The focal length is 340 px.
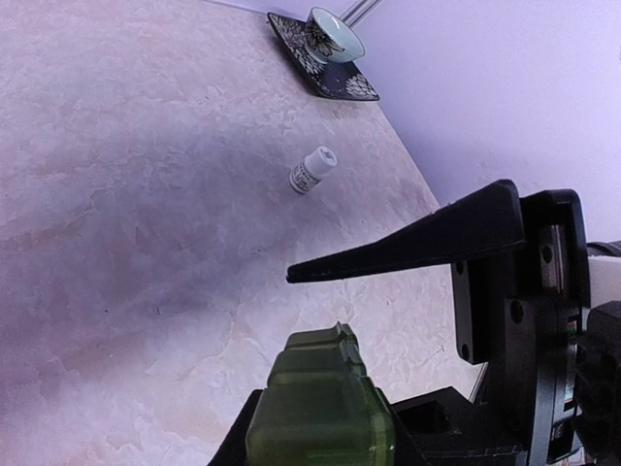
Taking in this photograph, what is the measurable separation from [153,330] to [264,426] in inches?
7.05

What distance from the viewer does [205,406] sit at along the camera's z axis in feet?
0.680

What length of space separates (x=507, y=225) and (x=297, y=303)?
229 millimetres

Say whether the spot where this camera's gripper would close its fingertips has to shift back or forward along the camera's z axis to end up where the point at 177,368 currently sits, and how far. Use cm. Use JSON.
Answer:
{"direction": "forward", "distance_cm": 11.3}

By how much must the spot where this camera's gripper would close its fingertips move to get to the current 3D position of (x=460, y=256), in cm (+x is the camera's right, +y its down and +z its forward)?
(4.5, -4.4, 0.5)

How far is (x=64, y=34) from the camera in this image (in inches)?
9.53

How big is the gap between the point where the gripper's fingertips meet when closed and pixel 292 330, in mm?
193

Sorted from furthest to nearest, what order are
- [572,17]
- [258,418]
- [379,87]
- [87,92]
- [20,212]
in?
1. [379,87]
2. [572,17]
3. [87,92]
4. [20,212]
5. [258,418]

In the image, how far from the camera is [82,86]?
0.240 metres

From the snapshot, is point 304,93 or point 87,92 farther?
point 304,93

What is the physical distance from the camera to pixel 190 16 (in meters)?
0.385

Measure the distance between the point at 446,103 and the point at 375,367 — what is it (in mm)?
547

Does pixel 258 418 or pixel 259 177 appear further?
pixel 259 177

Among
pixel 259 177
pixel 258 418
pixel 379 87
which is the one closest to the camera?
pixel 258 418

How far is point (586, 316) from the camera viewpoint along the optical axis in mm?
86

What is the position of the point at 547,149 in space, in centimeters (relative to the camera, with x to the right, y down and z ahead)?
(44.6, -16.0, 52.8)

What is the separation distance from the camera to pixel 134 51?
0.296 meters

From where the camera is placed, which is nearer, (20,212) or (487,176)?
(20,212)

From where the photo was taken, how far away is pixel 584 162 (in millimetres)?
486

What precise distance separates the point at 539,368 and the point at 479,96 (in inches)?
25.37

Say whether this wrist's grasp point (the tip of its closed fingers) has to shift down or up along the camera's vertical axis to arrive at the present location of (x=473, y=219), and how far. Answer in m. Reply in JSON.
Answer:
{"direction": "up", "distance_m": 0.055}

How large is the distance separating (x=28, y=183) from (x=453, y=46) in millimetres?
721

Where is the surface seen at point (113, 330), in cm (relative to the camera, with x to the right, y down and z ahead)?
(-12.8, 6.2, 19.0)

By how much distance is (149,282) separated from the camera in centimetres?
22.2

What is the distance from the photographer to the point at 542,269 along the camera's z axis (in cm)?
10.2

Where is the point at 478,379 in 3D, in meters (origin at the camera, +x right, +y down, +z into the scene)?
(0.260, 0.225, 0.457)

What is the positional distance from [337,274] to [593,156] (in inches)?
25.43
